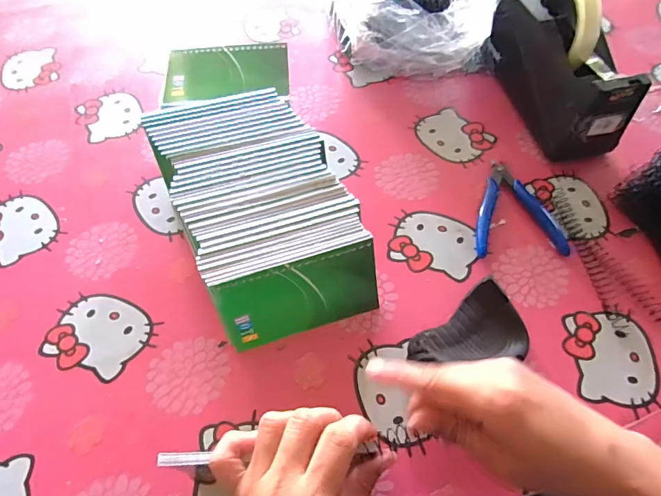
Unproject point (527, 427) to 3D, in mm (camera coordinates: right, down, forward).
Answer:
(102, 93, 215)

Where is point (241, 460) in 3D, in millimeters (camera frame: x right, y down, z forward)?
(-52, 123, 240)

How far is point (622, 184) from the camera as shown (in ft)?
1.379

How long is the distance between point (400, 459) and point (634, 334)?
0.230 m

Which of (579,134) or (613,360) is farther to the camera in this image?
(579,134)

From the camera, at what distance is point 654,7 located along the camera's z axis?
0.594 meters

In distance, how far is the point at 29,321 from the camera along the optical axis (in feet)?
1.204

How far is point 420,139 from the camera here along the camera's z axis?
475 millimetres

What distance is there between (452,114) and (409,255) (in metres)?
0.200

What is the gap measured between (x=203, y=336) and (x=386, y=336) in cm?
16.0

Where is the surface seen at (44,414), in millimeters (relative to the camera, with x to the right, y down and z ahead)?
(-230, 133, 333)

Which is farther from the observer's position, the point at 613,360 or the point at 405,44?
the point at 405,44

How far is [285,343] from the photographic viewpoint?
362mm

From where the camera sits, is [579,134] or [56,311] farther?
[579,134]

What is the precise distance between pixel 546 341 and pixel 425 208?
0.540 feet

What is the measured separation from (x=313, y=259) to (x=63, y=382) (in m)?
0.235

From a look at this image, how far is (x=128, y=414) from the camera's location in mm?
335

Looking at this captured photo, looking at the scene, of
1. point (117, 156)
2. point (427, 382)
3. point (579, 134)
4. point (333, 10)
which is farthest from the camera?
point (333, 10)

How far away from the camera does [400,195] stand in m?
0.434

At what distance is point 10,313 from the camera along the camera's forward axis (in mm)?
372

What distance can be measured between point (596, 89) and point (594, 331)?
218mm

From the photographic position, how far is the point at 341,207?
13.49 inches

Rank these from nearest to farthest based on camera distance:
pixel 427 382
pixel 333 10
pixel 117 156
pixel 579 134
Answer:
pixel 427 382 → pixel 579 134 → pixel 117 156 → pixel 333 10
